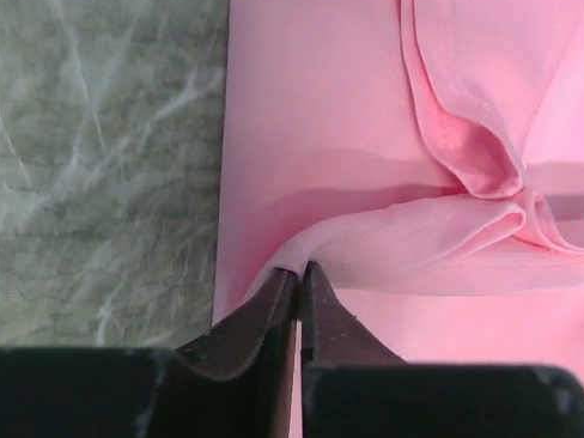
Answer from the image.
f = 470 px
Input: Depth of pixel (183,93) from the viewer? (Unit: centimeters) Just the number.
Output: 15.1
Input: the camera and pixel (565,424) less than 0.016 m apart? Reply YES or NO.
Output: NO
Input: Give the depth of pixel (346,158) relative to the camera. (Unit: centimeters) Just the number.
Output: 18.7
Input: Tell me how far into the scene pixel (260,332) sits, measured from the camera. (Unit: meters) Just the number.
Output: 0.089
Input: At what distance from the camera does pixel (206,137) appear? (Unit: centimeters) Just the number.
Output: 16.0
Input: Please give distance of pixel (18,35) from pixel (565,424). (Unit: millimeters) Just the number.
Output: 147
